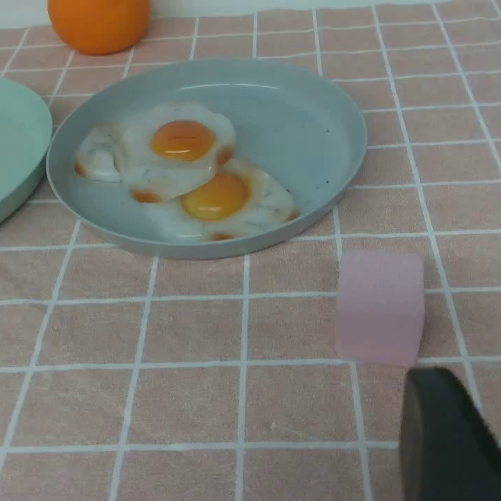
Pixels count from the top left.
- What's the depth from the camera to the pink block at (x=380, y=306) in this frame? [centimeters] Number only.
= 25.6
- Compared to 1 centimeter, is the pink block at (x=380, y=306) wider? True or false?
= True.
